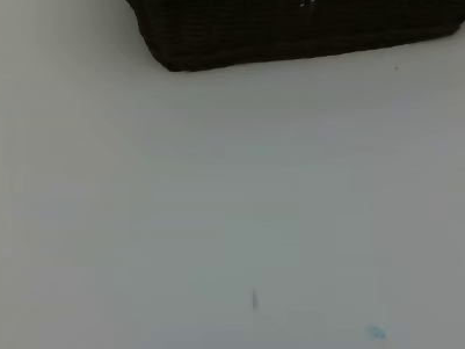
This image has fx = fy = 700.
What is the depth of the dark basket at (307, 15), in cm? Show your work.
True size ≈ 24.7 cm
Edge pixels: (137, 20), (464, 20)
Size in the image = 464 - 137 = 327 px
Depth = focal length · true size / size in the image = 700 · 24.7 / 327 = 52.9 cm
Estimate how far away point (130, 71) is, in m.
0.53
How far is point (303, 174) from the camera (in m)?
0.47
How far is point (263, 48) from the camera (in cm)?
51.8
